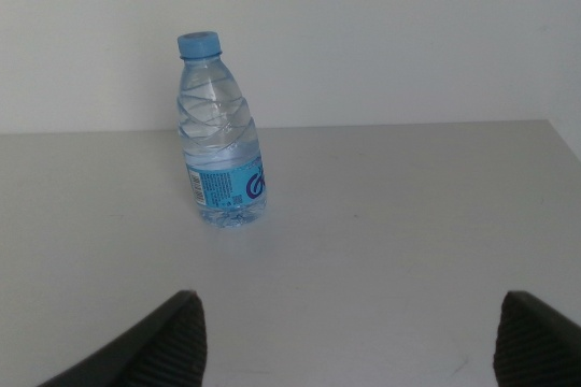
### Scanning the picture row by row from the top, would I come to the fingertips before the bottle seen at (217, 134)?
no

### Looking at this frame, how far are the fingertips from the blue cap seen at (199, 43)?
300 millimeters

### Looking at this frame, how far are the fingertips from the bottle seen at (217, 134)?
291 millimeters

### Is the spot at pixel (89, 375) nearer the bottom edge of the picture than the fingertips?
yes

